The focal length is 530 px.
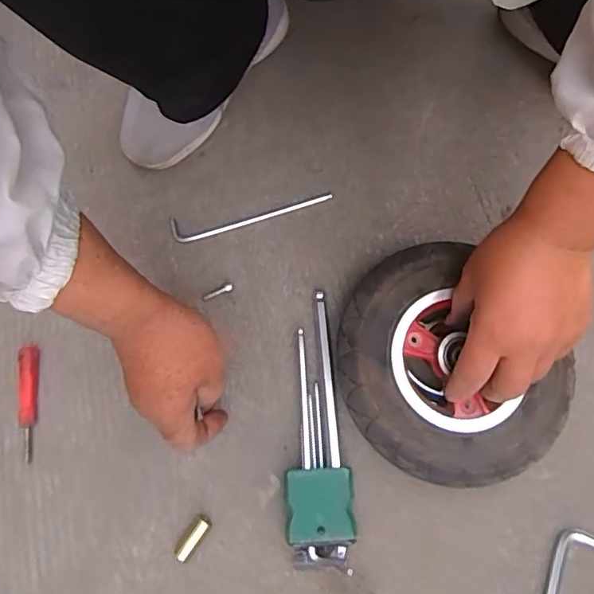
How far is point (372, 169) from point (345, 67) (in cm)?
12.8

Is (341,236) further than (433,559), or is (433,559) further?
(341,236)

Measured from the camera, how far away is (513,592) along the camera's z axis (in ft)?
1.419

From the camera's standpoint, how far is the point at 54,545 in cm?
45.5

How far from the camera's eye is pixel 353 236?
499 mm

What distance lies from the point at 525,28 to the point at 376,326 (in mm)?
362

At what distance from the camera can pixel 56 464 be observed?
1.533 feet

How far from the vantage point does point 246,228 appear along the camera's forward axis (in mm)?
507

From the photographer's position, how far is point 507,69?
0.525 metres

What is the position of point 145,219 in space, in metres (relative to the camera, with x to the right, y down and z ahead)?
(-0.147, -0.080, 0.511)

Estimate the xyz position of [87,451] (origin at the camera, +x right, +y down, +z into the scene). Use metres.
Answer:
(-0.173, 0.120, 0.469)

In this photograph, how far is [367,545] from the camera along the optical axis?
44.7 cm

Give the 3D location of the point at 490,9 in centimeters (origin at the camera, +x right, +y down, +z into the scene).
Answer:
(22.3, -33.3, 55.6)

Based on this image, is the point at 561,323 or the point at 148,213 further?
the point at 148,213

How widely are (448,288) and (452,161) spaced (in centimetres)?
15.9

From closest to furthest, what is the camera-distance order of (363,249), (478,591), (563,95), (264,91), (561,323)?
1. (563,95)
2. (561,323)
3. (478,591)
4. (363,249)
5. (264,91)

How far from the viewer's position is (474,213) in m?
0.502

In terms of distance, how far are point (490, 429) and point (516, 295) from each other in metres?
0.121

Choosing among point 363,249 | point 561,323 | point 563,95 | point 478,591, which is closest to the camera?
point 563,95

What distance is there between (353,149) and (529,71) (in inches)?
8.12

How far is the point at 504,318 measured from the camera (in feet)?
1.136

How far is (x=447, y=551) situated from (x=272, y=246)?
0.928ft

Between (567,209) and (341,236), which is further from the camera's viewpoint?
(341,236)
